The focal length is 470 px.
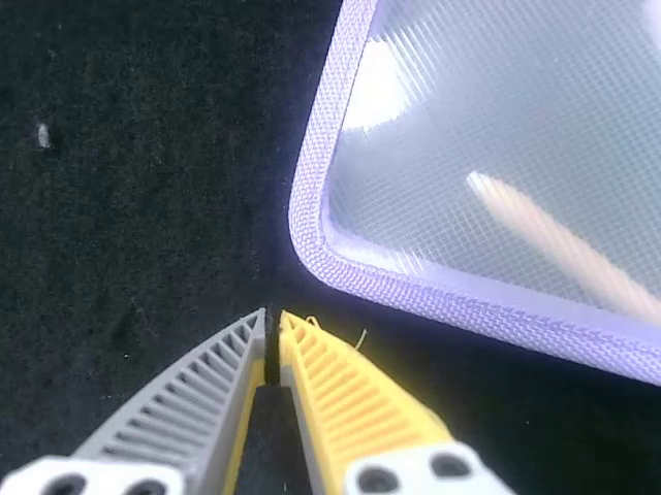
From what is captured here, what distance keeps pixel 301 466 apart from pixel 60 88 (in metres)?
0.150

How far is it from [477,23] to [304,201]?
8.2cm

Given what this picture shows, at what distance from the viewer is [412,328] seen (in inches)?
5.65

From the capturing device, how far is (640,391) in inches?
5.36

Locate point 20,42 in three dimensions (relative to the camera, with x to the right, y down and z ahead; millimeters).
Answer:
(-108, -72, 169)

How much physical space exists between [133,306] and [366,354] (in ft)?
0.248

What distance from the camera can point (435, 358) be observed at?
0.141m

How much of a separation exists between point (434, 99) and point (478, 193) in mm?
34

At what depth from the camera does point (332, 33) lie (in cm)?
16.1

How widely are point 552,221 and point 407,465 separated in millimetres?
99

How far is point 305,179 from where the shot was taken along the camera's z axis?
15.0 centimetres

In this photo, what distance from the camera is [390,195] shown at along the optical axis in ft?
0.491

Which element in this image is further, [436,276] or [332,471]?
[436,276]

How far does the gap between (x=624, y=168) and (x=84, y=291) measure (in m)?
0.174

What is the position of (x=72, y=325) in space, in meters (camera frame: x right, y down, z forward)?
(-0.080, 0.027, 0.153)

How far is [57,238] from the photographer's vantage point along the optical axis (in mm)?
157

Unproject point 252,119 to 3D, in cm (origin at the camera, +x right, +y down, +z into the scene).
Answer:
(-2.2, -4.1, 15.7)

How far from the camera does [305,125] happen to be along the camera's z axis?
0.156 metres

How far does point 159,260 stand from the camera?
0.502 ft

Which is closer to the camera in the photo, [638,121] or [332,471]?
[332,471]

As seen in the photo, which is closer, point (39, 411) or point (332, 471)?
point (332, 471)
